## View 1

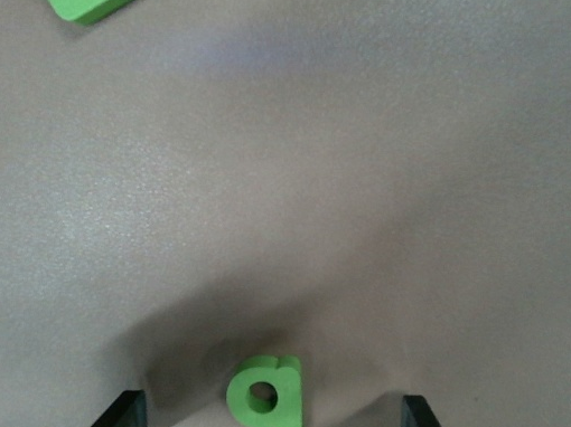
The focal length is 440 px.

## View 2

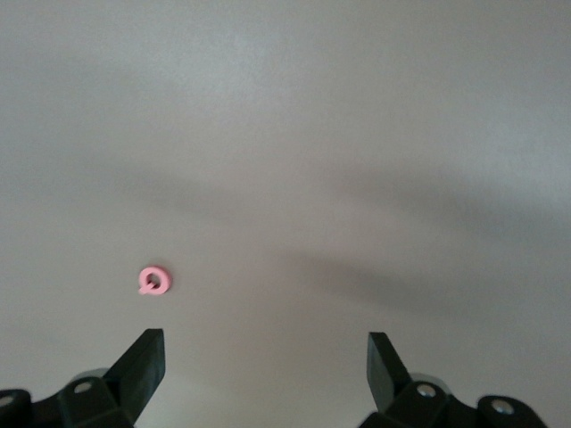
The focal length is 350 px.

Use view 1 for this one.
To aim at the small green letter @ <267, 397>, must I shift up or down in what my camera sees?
Up, in the image.
